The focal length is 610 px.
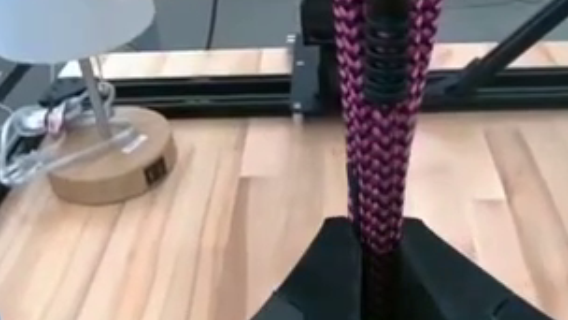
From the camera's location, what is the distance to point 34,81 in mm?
2837

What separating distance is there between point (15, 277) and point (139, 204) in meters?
0.135

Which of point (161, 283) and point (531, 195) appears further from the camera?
point (531, 195)

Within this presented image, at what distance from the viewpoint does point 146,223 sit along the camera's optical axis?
24.48 inches

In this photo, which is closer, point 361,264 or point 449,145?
point 361,264

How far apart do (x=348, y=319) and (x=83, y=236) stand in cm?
58.5

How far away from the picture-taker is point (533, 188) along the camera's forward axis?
618mm

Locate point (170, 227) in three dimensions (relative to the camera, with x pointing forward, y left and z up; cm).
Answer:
(61.4, 11.2, -6.7)

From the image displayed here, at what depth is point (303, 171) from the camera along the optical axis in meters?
0.670

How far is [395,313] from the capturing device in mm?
96

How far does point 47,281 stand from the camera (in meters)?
0.568

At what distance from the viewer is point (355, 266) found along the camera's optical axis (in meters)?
0.085

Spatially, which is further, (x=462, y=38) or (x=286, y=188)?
(x=462, y=38)

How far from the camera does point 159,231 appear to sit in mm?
612

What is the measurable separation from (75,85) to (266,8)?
243.1 cm

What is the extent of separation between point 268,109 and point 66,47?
282 millimetres

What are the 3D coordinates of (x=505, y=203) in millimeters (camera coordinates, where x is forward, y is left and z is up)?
(605, -227, -44)
